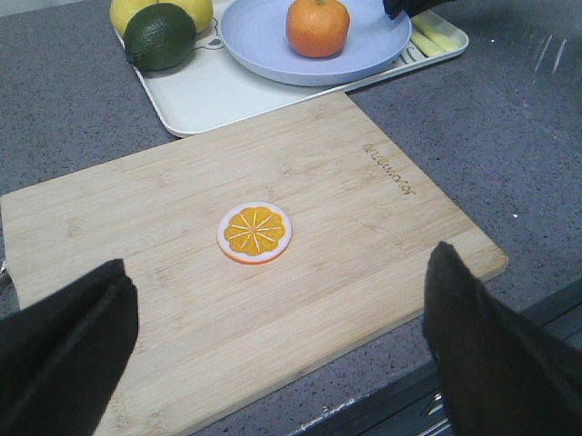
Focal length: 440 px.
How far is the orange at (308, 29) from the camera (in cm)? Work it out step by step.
True size ≈ 7.0 cm
Endpoints: (285, 29), (347, 29)
Apparent size = 347 − 285 = 62 px
Depth = focal length × true size / apparent size = 440 × 7.0 / 62 = 49.7 cm
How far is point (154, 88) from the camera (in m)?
0.497
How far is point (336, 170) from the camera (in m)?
0.391
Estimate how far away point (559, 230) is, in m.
0.357
